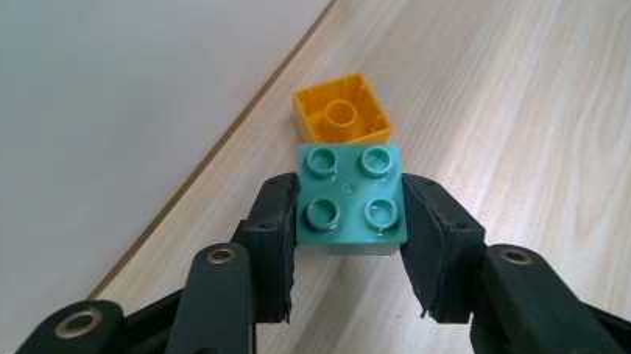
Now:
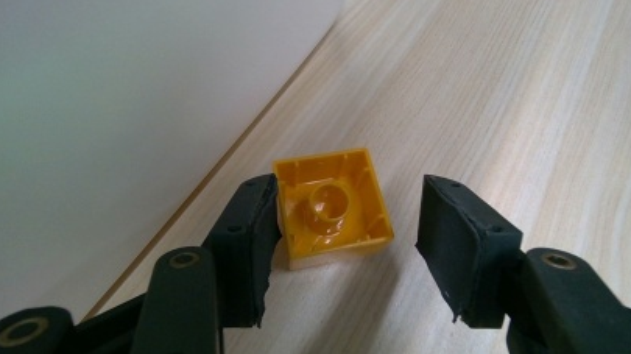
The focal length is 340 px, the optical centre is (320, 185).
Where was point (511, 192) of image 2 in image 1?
[490, 111]
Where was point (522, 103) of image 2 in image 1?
[499, 45]
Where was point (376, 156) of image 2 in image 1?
[380, 89]
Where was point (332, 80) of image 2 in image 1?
[341, 34]
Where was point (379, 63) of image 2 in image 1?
[378, 19]
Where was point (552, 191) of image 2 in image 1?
[524, 109]
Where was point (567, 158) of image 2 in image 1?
[537, 85]
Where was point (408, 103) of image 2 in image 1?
[404, 49]
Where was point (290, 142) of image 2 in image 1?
[311, 81]
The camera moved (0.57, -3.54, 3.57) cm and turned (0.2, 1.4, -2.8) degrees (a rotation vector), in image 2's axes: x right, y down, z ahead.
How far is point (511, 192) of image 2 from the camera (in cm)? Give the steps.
Same point in image 1: (490, 111)
Lens distortion: small
Corrected for the turn = (490, 111) rotated by (-0.2, -1.4, 2.8) degrees = (483, 121)
Shift in y = 121 − 192 = -71 px
Pixels from centre = 121 − 185 = -64 px
Depth = (focal length × move down − pixels from centre × move ahead) ÷ shift = (340 × (-3.54) − (-64) × 3.57) ÷ (-71) = (-1203.6 − (-228.48)) ÷ (-71) = -975.12 ÷ (-71) = 13.7 cm
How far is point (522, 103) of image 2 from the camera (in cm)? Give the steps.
Same point in image 1: (499, 45)
Lens distortion: small
Corrected for the turn = (499, 45) rotated by (-0.2, -1.4, 2.8) degrees = (495, 57)
Shift in y = 57 − 103 = -46 px
Pixels from centre = 57 − 185 = -128 px
Depth = (focal length × move down − pixels from centre × move ahead) ÷ shift = (340 × (-3.54) − (-128) × 3.57) ÷ (-46) = (-1203.6 − (-456.96)) ÷ (-46) = -746.64 ÷ (-46) = 16.2 cm
